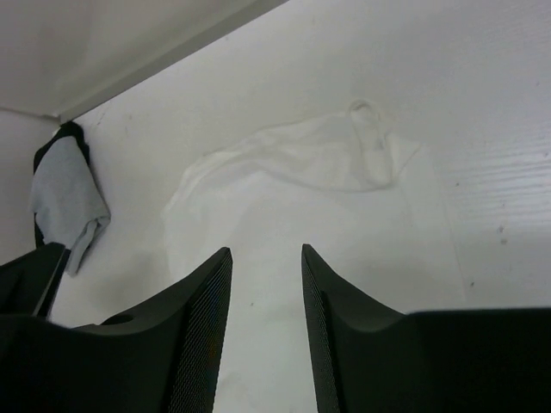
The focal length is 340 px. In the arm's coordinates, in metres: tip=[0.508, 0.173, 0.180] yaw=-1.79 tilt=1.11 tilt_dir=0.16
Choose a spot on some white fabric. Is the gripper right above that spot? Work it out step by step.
White fabric: pixel (320, 182)
Spot straight below the gripper: (390, 248)
Gap right in the image ~ -0.061 m
Gap up in the image ~ 0.061 m
Image right, in the arm's axes = (cos(yaw), sin(yaw)) = (cos(-1.79), sin(-1.79)) = (-0.217, -0.976)
Image up, in the arm's axes = (-sin(yaw), cos(yaw)) = (0.976, -0.217)
Move = gap right * image right + gap up * image up = -0.061 * (-0.217, -0.976) + 0.061 * (0.976, -0.217) = (0.073, 0.046) m
New position = tip + move = (0.508, 0.173) + (0.073, 0.046) = (0.581, 0.219) m
Length of the move = sqrt(0.073**2 + 0.046**2) = 0.086 m
Lined up (within 0.02 m)? 0.086 >= 0.02, so no
